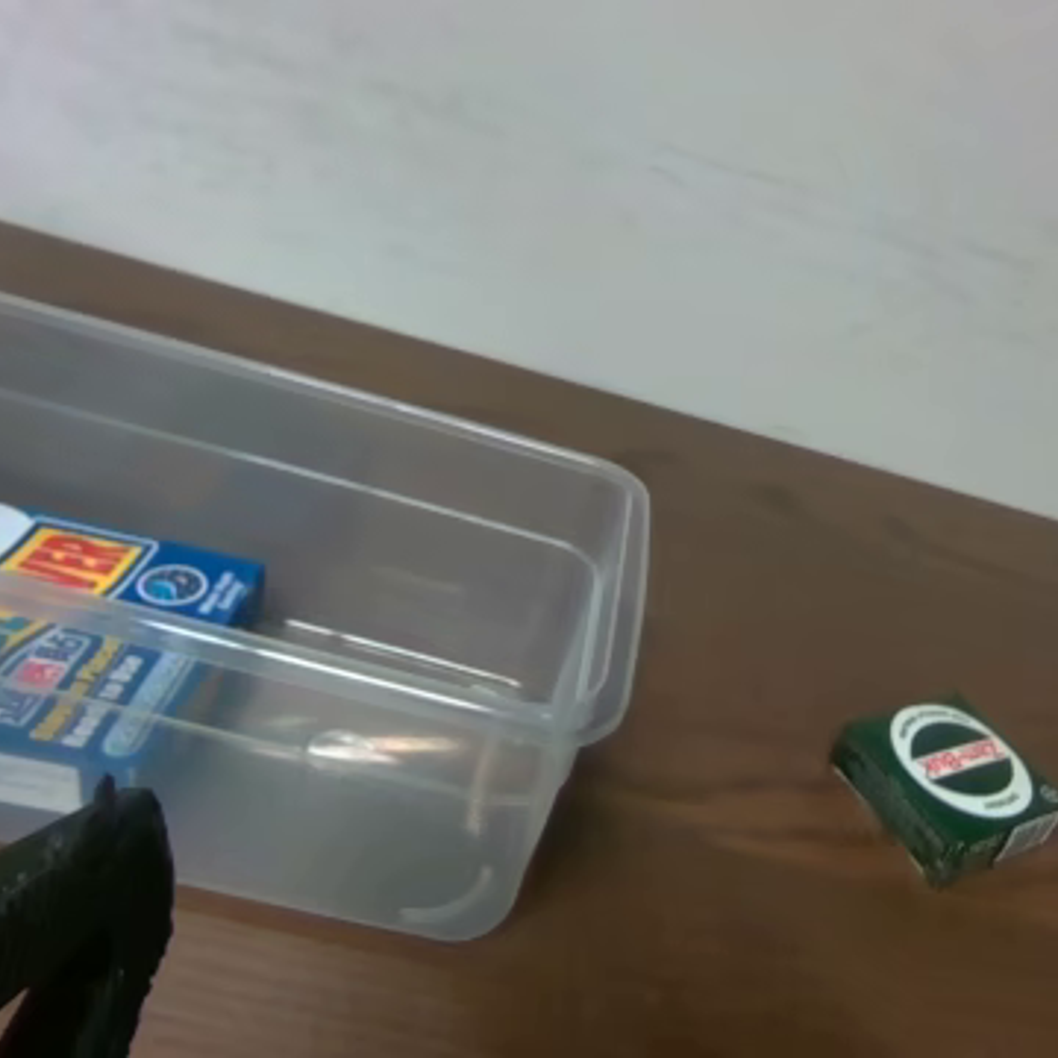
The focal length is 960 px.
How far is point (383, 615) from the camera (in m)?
0.349
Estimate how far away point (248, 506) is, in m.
0.328
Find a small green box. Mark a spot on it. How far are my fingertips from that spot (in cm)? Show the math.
Where the fingertips would meet: at (636, 874), depth ≈ 9.5 cm
Small green box: at (962, 803), depth ≈ 33.8 cm
Forward = object depth - fingertip depth = 33.8 - 9.5 = 24.3 cm
Right of the fingertips ≈ 11.6 cm
Down from the fingertips ≈ 6.5 cm
Distance = sqrt(forward^2 + right^2 + down^2) = sqrt(24.3^2 + 11.6^2 + 6.5^2) = 27.7 cm
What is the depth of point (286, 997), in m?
0.242
